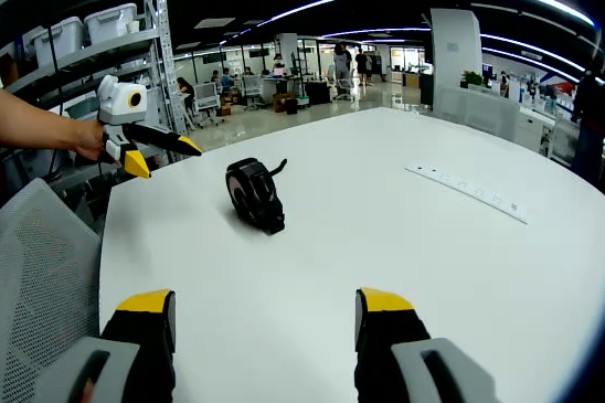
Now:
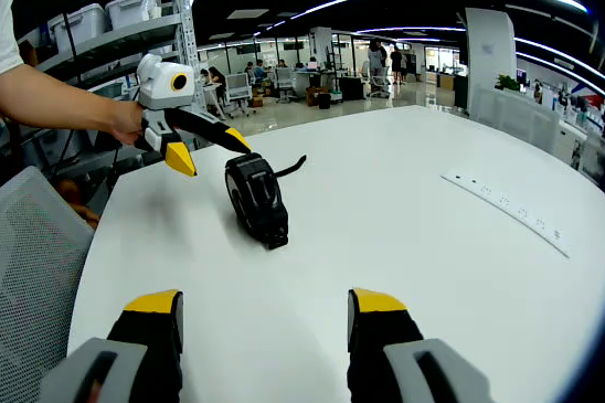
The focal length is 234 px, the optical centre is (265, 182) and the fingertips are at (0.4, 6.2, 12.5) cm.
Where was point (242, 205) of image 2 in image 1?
[245, 201]
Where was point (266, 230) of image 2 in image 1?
[266, 219]
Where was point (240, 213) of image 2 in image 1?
[241, 208]
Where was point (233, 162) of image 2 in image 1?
[235, 166]
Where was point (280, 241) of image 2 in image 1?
[279, 227]
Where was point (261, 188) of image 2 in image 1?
[261, 184]
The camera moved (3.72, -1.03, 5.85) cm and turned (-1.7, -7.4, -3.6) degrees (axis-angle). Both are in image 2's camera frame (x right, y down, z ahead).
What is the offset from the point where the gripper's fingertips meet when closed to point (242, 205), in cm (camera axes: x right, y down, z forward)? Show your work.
Same point in image 1: (245, 201)
Lens distortion: small
With the camera's turn undone = (245, 201) rotated by (1.7, 7.4, 3.6) degrees = (274, 194)
Shift in x = 274 − 242 = 32 px
Pixels from centre = 274 − 265 = 9 px
Depth = (focal length × move right − pixels from centre × move ahead) / shift = (234 × 3.72 − 9 × 5.85) / 32 = (870.48 − 52.65) / 32 = 817.83 / 32 = 25.6 cm
Right of the camera = (x − centre x) × depth / focal length = (242 − 265) × 25.6 / 234 = -2.5 cm
Down from the camera = (y − centre y) × depth / focal length = (205 − 182) × 25.6 / 234 = 2.5 cm
Offset = (right, down, depth) − fingertips = (-2.5, 2.5, 25.6) − (0.4, 6.2, 12.5) = (-2.9, -3.7, 13.1) cm
If I closed now, would that point be between the fingertips? no
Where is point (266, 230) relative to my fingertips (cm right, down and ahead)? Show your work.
Same point in image 1: (266, 219)
Lens distortion: small
With the camera's turn undone = (266, 219) rotated by (1.7, 7.4, 3.6) degrees = (294, 213)
Shift in x = 294 − 266 = 28 px
Pixels from centre = 294 − 265 = 29 px
Depth = (focal length × move right − pixels from centre × move ahead) / shift = (234 × 3.72 − 29 × 5.85) / 28 = (870.48 − 169.65) / 28 = 700.83 / 28 = 25.0 cm
Right of the camera = (x − centre x) × depth / focal length = (266 − 265) × 25.0 / 234 = 0.1 cm
Down from the camera = (y − centre y) × depth / focal length = (230 − 182) × 25.0 / 234 = 5.1 cm
Offset = (right, down, depth) − fingertips = (0.1, 5.1, 25.0) − (0.4, 6.2, 12.5) = (-0.3, -1.1, 12.5) cm
If I closed now, would that point be between the fingertips? no
